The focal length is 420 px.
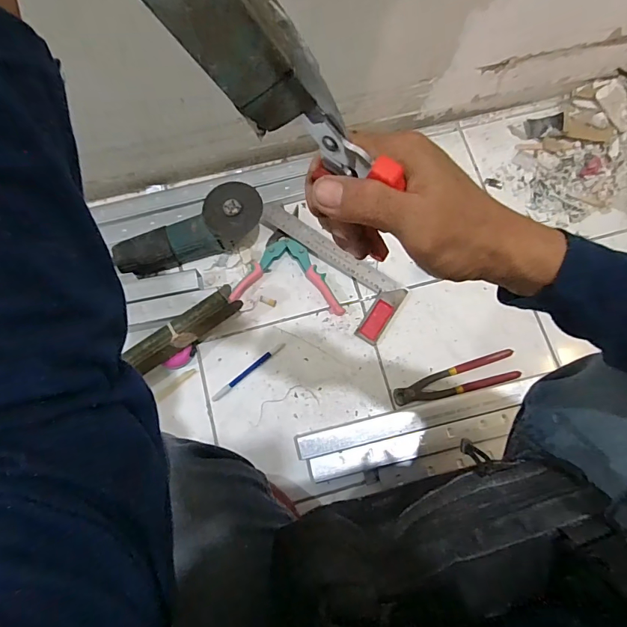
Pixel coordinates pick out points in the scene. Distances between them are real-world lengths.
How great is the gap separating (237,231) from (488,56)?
1.768 feet

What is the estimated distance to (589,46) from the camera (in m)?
0.786

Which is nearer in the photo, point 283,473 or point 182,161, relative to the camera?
point 283,473

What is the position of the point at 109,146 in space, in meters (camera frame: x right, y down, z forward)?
(-0.345, -0.281, 0.746)

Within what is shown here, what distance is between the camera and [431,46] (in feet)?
2.285

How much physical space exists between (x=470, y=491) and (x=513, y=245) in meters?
0.170

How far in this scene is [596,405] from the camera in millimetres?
321

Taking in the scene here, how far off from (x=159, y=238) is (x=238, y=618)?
0.625m

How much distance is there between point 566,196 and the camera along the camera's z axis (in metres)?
0.805

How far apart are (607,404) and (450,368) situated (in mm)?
387

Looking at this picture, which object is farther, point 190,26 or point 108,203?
point 108,203

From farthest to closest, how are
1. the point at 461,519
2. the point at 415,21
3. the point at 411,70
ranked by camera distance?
1. the point at 411,70
2. the point at 415,21
3. the point at 461,519

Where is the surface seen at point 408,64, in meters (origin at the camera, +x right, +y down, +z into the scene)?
(0.163, -0.419, 0.721)

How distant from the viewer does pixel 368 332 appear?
73.9cm

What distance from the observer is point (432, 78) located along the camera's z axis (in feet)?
2.482

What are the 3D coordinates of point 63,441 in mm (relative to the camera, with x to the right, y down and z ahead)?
(-121, 63, 207)

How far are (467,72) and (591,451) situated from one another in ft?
2.322

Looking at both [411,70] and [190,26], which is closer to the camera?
[190,26]

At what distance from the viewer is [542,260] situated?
23.5cm

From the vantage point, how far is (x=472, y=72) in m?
0.767

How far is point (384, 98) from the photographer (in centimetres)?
77.3

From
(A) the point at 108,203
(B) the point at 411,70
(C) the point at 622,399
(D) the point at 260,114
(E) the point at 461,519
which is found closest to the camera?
(D) the point at 260,114

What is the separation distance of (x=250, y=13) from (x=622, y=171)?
3.004 ft
